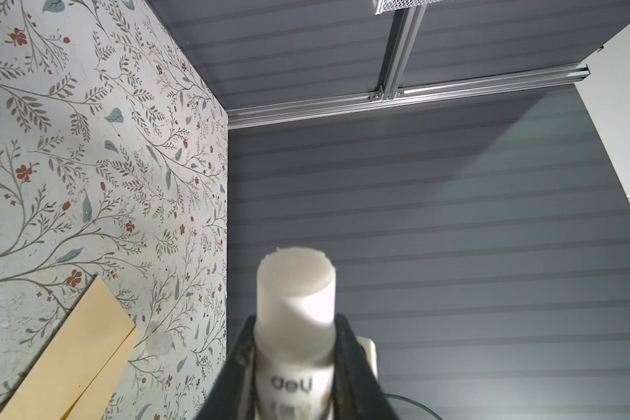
If something were placed exactly halfway between the small translucent cap near (295, 321) and the envelope, would it appear to the left of the small translucent cap near (295, 321)? yes
If a cloth were dragged sideways across the view toward the right, which would be the final one it met, the envelope or the small translucent cap near (295, 321)? the small translucent cap
If a function returns true when its first argument is farther from the camera, does `check(the small translucent cap near (295, 321), the envelope)` return true? no
